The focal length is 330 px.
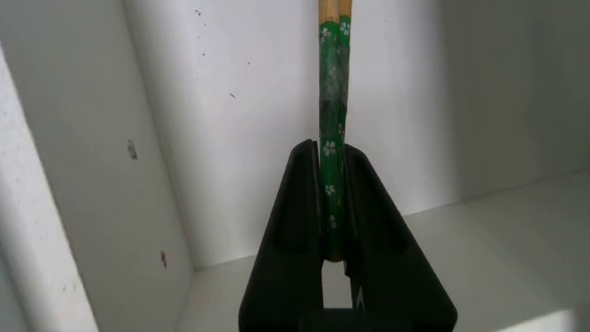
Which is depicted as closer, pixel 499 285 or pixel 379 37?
pixel 499 285

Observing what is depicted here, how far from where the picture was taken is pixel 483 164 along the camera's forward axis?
0.823ft

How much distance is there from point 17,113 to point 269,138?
0.490 ft

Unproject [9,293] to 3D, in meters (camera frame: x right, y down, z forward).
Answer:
(-0.084, 0.037, 0.097)

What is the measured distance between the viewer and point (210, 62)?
222 mm

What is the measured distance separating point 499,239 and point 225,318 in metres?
0.170

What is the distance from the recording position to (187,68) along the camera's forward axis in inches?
8.74

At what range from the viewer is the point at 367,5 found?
0.223m

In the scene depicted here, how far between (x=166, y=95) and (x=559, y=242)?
0.261 meters

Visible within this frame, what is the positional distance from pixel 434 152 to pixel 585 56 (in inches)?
5.34

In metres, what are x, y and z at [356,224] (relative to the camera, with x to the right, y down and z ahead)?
(0.017, 0.016, 0.089)

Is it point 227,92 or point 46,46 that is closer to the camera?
point 46,46

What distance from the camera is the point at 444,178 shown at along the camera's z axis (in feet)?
0.812

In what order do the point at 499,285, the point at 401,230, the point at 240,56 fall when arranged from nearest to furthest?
the point at 401,230
the point at 499,285
the point at 240,56

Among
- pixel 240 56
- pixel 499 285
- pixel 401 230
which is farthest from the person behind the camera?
pixel 240 56

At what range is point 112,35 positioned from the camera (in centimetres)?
18.1

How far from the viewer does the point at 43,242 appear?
10.1cm

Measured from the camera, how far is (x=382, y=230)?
0.295ft

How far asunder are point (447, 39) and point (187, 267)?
0.242m

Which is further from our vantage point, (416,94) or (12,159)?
(416,94)

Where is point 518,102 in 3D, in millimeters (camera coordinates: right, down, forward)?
(172, -49, 244)

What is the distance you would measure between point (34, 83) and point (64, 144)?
0.021 metres

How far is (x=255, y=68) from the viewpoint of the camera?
0.737 ft
